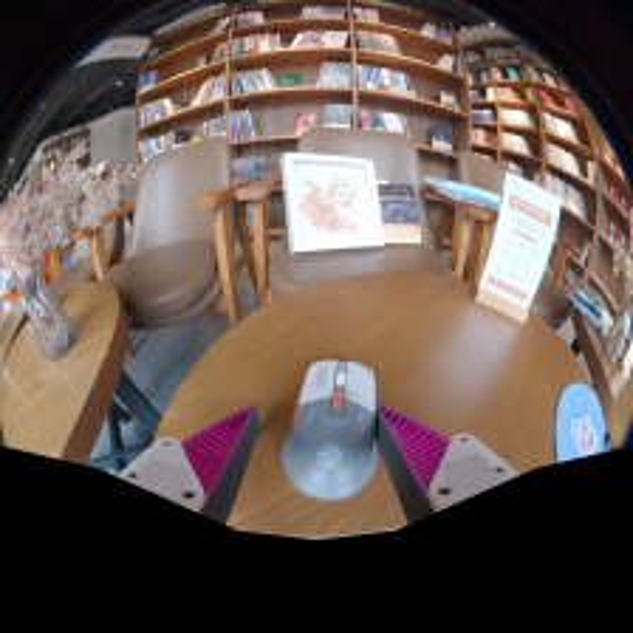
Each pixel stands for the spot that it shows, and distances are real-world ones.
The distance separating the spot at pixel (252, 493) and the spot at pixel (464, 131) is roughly 2.18 m.
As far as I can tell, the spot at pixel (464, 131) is 1.18 m from the camera.
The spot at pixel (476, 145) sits 2.14 m from the camera.
